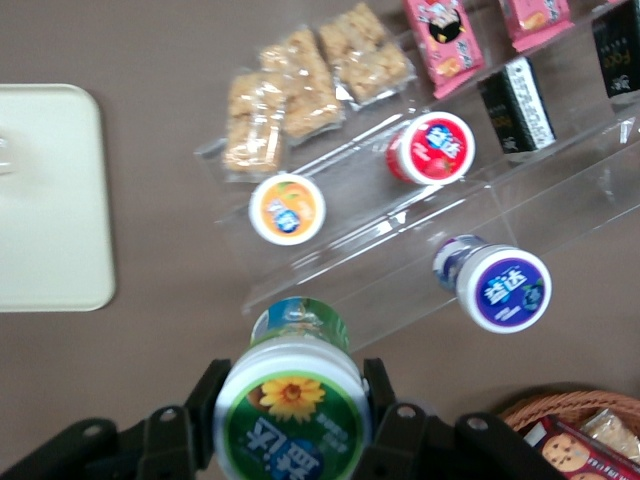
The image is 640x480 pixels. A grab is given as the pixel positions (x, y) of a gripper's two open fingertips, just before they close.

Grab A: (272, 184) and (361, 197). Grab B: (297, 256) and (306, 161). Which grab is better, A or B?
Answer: B

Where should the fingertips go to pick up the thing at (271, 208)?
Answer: [[263, 170], [317, 244]]

